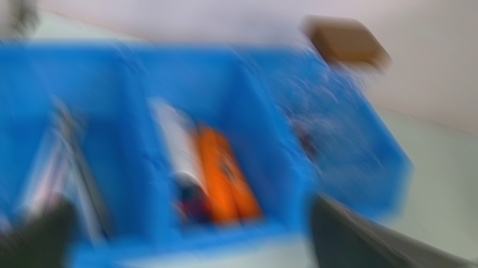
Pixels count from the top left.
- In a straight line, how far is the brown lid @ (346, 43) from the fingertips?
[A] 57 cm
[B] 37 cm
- [B] 37 cm
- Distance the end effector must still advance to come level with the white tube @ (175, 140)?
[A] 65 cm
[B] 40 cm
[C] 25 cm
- [C] 25 cm
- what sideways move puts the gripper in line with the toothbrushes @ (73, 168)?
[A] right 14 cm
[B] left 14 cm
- [B] left 14 cm
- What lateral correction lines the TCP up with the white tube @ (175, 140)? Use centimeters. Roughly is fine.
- left 2 cm
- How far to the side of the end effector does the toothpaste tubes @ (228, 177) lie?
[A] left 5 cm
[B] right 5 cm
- [B] right 5 cm
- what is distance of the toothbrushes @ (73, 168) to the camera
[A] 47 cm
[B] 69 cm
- [A] 47 cm
